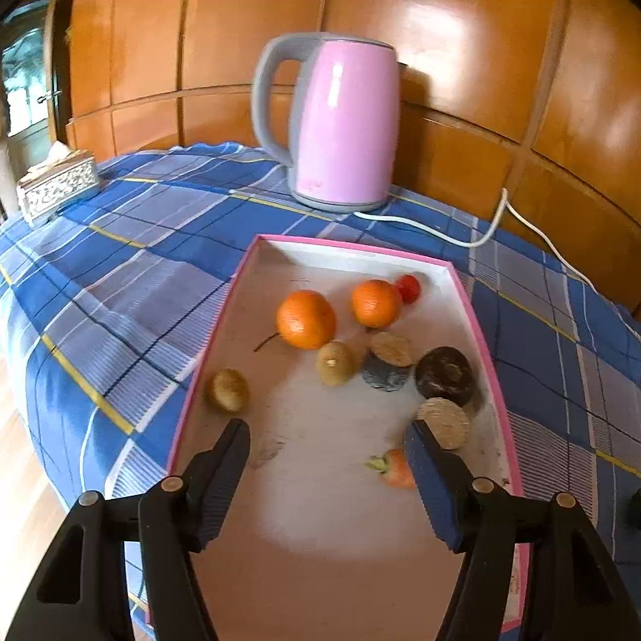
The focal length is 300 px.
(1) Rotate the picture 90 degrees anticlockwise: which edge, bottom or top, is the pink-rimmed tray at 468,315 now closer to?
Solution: top
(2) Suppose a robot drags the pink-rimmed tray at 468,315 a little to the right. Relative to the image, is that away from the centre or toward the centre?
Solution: away from the centre
